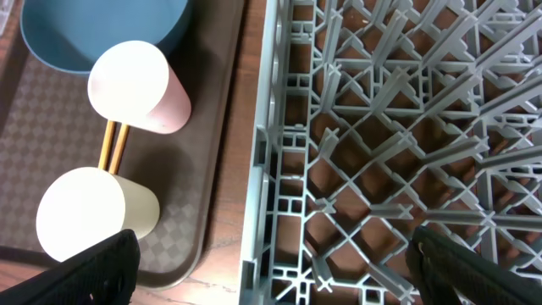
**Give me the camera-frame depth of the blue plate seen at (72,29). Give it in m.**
approximately 0.346 meters

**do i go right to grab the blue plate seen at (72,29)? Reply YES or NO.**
NO

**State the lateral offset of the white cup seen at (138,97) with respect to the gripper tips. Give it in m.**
left by 0.115 meters

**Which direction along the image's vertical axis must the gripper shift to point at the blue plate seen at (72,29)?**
up

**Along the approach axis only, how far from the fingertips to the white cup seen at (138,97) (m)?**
approximately 0.166 meters

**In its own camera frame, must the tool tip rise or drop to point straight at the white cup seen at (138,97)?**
up

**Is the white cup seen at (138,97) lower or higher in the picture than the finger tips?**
higher

